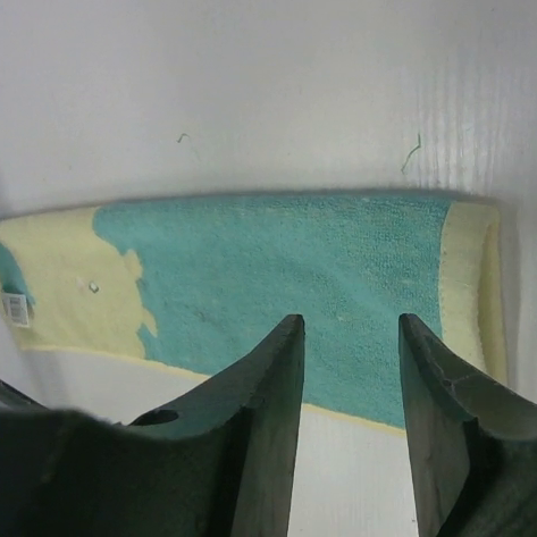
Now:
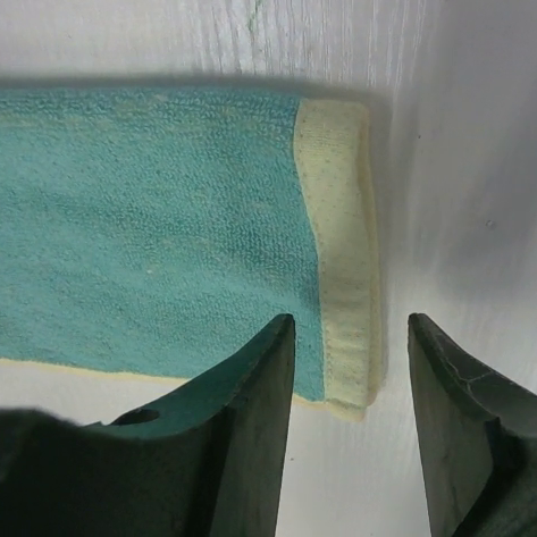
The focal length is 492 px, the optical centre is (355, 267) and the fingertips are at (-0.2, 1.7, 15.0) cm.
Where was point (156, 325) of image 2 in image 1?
[337, 364]
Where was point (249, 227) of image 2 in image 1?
[406, 292]
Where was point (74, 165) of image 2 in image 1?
[305, 241]
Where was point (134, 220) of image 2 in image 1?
[334, 281]
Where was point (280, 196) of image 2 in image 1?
[425, 271]
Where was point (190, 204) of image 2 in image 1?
[368, 274]
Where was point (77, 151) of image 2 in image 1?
[309, 231]
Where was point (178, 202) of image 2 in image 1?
[361, 271]
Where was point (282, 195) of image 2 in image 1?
[426, 270]
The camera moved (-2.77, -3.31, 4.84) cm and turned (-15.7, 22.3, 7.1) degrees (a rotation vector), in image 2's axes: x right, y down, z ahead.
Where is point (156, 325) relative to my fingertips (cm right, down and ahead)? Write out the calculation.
Same point in image 1: (337, 364)
Lens distortion: small
Corrected for the turn = (337, 364) rotated by (15.7, -22.3, -7.1) degrees = (138, 243)
Shift in y = 243 - 325 = -82 px
Pixels from centre = 243 - 267 = -24 px
Depth = (focal length · move down - pixels from centre · move ahead) / shift = (492 · (-3.31) - (-24) · 4.84) / (-82) = (-1628.52 - (-116.16)) / (-82) = -1512.36 / (-82) = 18.4 cm
Right of the camera = (x - centre x) · depth / focal length = (156 - 355) · 18.4 / 492 = -7.4 cm
Down from the camera = (y - centre y) · depth / focal length = (325 - 267) · 18.4 / 492 = 2.2 cm
Offset = (right, down, depth) - fingertips = (-7.4, 2.2, 18.4) - (-0.2, 1.7, 15.0) = (-7.2, 0.5, 3.4) cm
Would closing now pinch that exact spot? no
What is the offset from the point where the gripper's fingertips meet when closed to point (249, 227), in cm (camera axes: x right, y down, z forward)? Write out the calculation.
Same point in image 1: (406, 292)
Lens distortion: small
Corrected for the turn = (406, 292) rotated by (15.7, -22.3, -7.1) degrees = (202, 158)
Shift in y = 158 - 227 = -69 px
Pixels from centre = 158 - 267 = -109 px
Depth = (focal length · move down - pixels from centre · move ahead) / shift = (492 · (-3.31) - (-109) · 4.84) / (-69) = (-1628.52 - (-527.56)) / (-69) = -1100.96 / (-69) = 16.0 cm
Right of the camera = (x - centre x) · depth / focal length = (249 - 355) · 16.0 / 492 = -3.4 cm
Down from the camera = (y - centre y) · depth / focal length = (227 - 267) · 16.0 / 492 = -1.3 cm
Offset = (right, down, depth) - fingertips = (-3.4, -1.3, 16.0) - (-0.2, 1.7, 15.0) = (-3.2, -3.0, 1.0) cm
Would closing now pinch that exact spot? no
